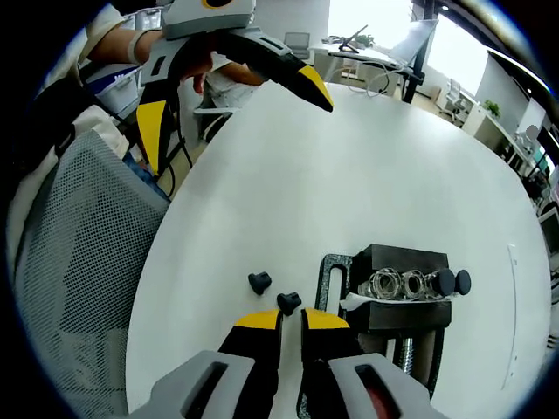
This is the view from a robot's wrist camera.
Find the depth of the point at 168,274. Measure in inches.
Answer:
5.9
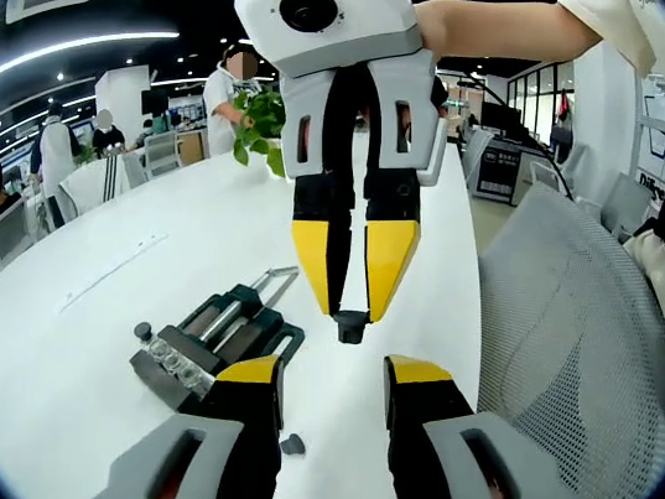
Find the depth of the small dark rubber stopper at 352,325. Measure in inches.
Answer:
4.8
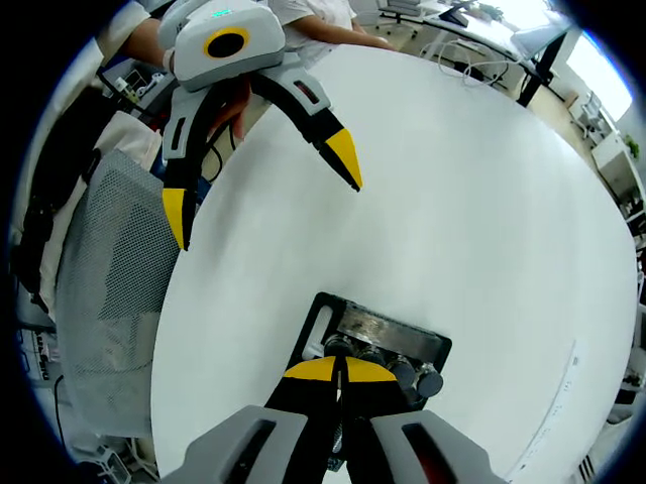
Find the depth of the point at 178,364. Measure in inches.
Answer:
7.5
